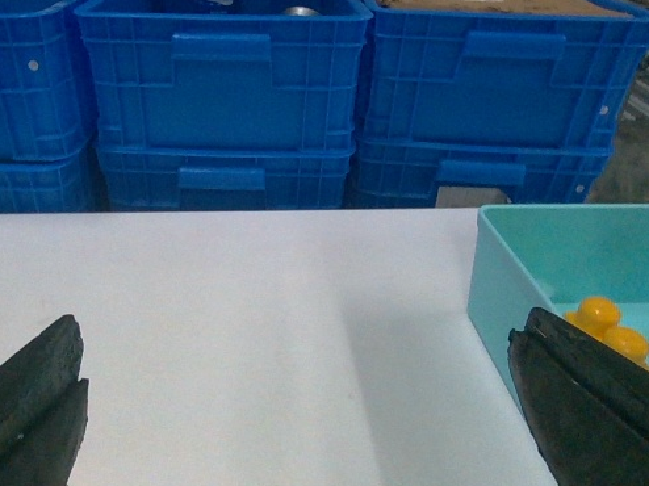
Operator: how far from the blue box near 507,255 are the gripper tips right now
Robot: Approx. 32.2cm.
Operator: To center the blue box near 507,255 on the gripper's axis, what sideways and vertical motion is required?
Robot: Right by 16.9cm, down by 15.2cm.
